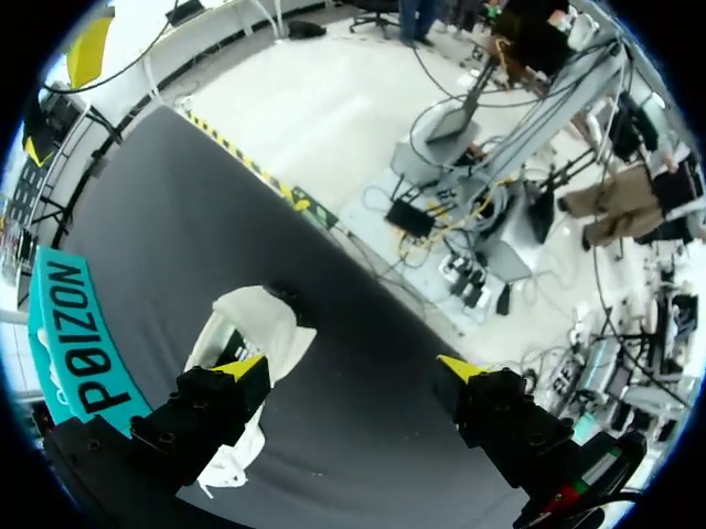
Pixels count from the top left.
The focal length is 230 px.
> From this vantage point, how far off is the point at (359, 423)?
About 23.7 cm from the camera.
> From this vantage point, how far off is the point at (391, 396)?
About 24.5 cm from the camera.
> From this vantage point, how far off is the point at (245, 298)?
About 16.8 cm from the camera.
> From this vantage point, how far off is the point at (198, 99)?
About 123.5 cm from the camera.
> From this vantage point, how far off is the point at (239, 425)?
About 6.6 cm from the camera.
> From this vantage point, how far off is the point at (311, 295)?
About 26.2 cm from the camera.
